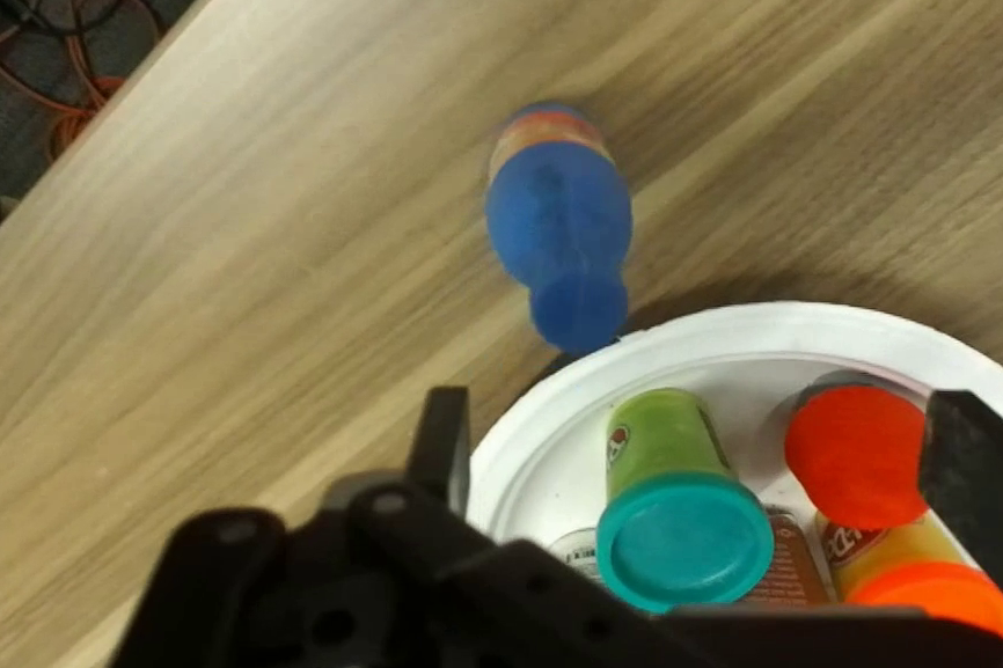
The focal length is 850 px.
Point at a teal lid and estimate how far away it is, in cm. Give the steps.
Position in the image: (681, 529)
Edge pixels: (597, 552), (770, 527)
Apparent size = sqrt((770 - 597)^2 + (552 - 527)^2) = 175 px
Actual size ≈ 4.9 cm
Depth = focal length * actual size / apparent size = 850 * 4.9 / 175 = 23.8 cm
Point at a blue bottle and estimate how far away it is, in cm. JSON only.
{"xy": [558, 205], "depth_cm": 17.4}
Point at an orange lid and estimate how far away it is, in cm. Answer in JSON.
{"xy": [944, 587], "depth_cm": 25.1}
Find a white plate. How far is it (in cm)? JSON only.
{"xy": [744, 352], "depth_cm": 25.7}
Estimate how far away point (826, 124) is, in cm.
24.3
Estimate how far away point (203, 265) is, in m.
0.26
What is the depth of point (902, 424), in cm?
25.4
